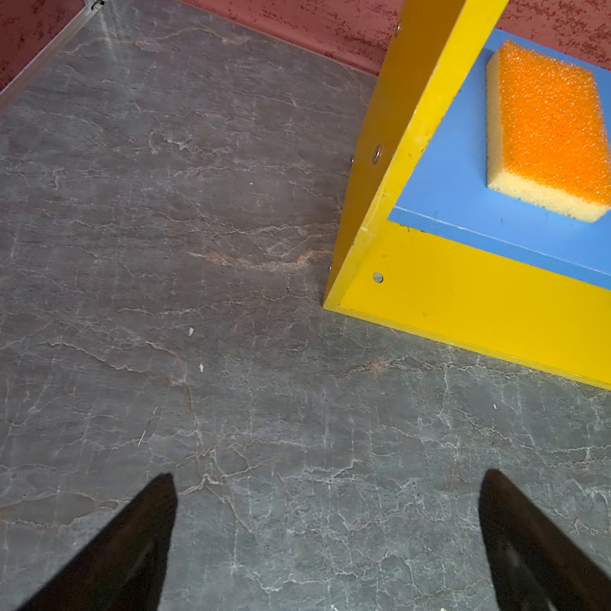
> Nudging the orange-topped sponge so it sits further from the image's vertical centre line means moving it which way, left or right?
Right
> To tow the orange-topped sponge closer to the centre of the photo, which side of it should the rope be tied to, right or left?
Left
